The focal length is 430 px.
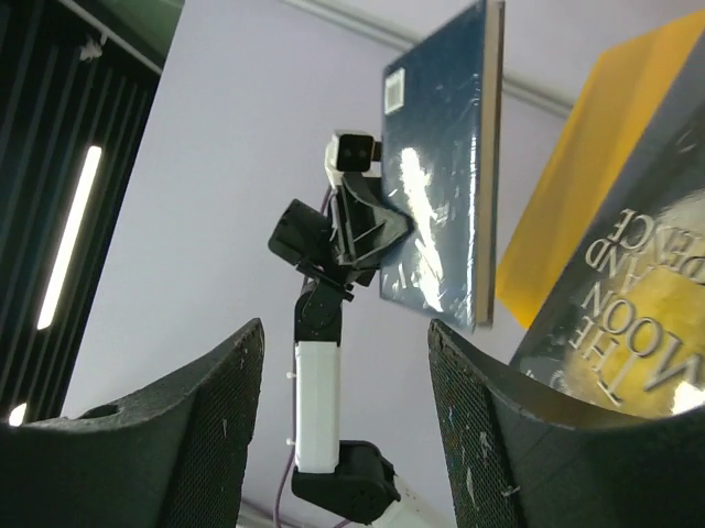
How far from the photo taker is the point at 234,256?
0.84 metres

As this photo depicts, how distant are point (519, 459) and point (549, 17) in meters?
0.67

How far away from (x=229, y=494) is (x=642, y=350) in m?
0.16

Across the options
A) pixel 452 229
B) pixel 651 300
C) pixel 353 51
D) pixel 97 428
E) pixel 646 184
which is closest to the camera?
pixel 97 428

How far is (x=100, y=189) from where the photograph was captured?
7.823ft

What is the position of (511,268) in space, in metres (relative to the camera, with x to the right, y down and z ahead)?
(0.148, 0.004, 0.394)

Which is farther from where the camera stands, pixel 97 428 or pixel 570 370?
pixel 570 370

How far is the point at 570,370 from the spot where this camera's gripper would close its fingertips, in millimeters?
124

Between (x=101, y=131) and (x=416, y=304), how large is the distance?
2447 mm

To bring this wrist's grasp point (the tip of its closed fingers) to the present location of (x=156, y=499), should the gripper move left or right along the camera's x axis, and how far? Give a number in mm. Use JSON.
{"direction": "left", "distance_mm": 28}

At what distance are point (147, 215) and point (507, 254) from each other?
27.14 inches

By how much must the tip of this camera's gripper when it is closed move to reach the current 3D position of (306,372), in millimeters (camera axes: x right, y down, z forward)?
(-51, 110, 375)

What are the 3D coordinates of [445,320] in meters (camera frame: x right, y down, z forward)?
(0.071, 0.041, 0.320)

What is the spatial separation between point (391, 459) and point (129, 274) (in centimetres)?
66.7

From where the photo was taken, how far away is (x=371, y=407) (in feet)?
2.98

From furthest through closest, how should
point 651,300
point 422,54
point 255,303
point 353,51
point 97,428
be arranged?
point 255,303 > point 353,51 > point 422,54 > point 651,300 > point 97,428

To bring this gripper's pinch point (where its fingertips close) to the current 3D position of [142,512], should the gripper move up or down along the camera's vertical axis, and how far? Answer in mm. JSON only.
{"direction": "down", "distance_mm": 17}

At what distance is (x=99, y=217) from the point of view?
242.1 centimetres

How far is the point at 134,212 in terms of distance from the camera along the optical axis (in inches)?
32.61

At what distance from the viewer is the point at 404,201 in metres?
0.38

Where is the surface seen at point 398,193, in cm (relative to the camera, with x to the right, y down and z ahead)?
(4.3, -6.4, 38.5)

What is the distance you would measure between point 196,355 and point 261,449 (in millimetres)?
246

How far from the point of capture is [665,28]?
29.0 cm

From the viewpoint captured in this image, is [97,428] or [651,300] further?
[651,300]

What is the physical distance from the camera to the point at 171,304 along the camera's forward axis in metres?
0.86

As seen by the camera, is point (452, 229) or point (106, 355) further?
point (106, 355)

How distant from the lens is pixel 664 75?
0.883ft
